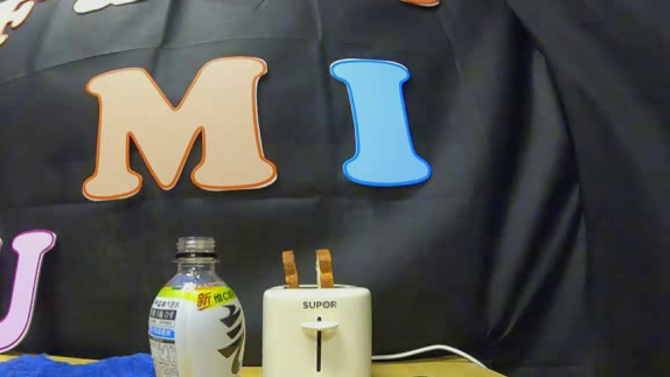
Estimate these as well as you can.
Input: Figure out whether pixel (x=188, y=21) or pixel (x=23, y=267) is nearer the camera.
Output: pixel (x=23, y=267)
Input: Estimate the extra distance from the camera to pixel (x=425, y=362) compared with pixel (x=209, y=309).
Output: 425 millimeters
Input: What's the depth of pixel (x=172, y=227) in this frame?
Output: 653 millimeters
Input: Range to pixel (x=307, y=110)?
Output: 749 millimeters
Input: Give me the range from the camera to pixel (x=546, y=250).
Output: 672 millimeters
